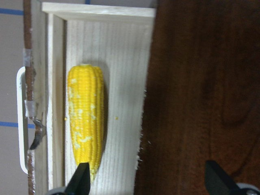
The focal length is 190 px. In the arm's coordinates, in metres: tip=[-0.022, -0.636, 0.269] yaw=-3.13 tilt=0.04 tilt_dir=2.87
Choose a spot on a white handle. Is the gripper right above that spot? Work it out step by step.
White handle: pixel (20, 121)
Where the gripper would land: (140, 141)
Offset right in the image ≈ -0.171 m
Offset up in the image ≈ 0.012 m
Image right, in the arm's axes = (cos(yaw), sin(yaw)) = (cos(-3.13), sin(-3.13)) = (-1.000, -0.012)
Image up, in the arm's axes = (-sin(yaw), cos(yaw)) = (0.012, -1.000)
Move = offset right · image right + offset up · image up = -0.171 · (-1.000, -0.012) + 0.012 · (0.012, -1.000) = (0.171, -0.010) m
Goal = tip + move = (-0.022, -0.636) + (0.171, -0.010) = (0.149, -0.646) m
Distance to move = √(0.171² + (-0.010)²) = 0.171 m
Lined up (within 0.02 m)? 0.171 ≥ 0.02, so no
